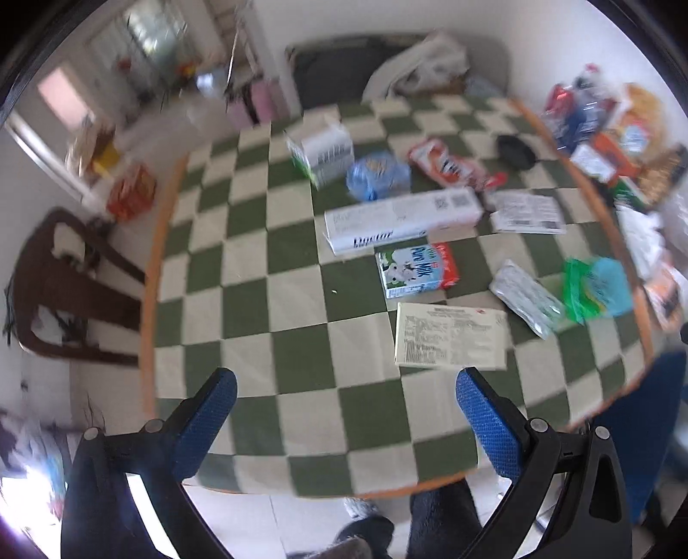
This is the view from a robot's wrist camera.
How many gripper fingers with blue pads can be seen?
Two fingers
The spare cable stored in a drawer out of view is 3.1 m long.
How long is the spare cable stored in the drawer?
The spare cable is 3.1 m long.
Let me check the distance from the long white box at (402, 219) to the blue wrapper at (379, 174). I need it in mm.
86
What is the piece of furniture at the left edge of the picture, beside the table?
It is a dark brown chair.
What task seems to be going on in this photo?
A gripper seems to be getting ready to pick up or sort small items on a table.
